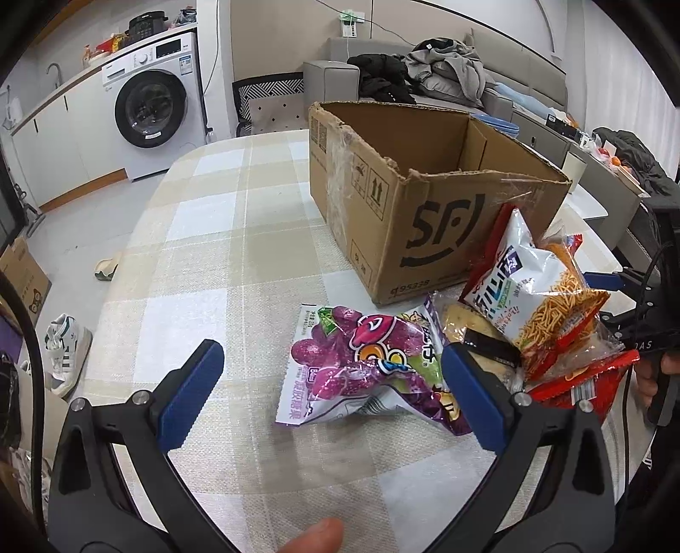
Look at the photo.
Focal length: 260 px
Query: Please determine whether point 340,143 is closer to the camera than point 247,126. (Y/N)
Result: Y
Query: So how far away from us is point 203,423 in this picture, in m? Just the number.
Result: 0.182
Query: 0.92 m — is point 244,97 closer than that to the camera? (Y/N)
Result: N
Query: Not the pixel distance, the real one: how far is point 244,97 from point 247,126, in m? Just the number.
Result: 0.333
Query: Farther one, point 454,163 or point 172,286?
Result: point 454,163
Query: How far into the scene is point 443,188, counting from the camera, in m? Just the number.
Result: 0.167
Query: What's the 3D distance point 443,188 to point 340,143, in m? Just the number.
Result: 0.111
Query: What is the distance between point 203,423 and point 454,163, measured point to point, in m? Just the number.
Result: 0.503
